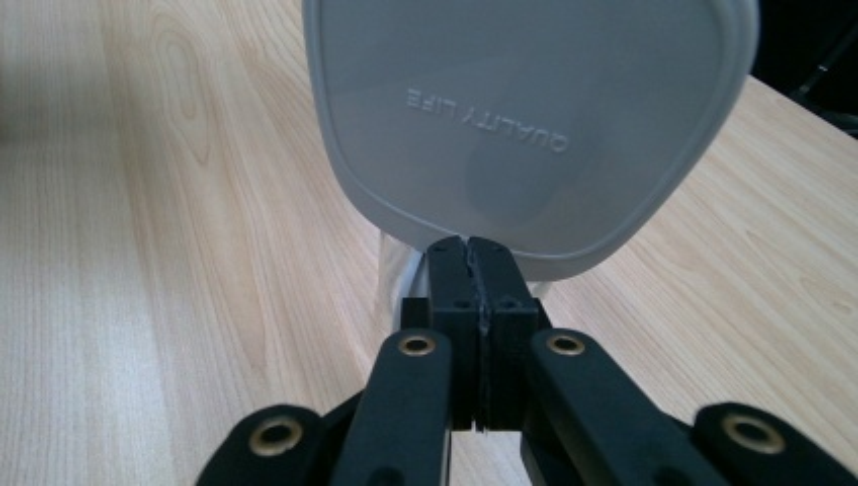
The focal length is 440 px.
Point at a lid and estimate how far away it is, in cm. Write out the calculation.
Position in the image: (523, 116)
Edges: (324, 139), (711, 139)
Apparent size = 711 − 324 = 387 px
True size ≈ 7.9 cm
Depth = focal length × true size ÷ apparent size = 440 × 7.9 ÷ 387 = 9.0 cm
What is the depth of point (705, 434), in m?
0.054
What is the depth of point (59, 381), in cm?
18.1
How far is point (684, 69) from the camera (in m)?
0.085
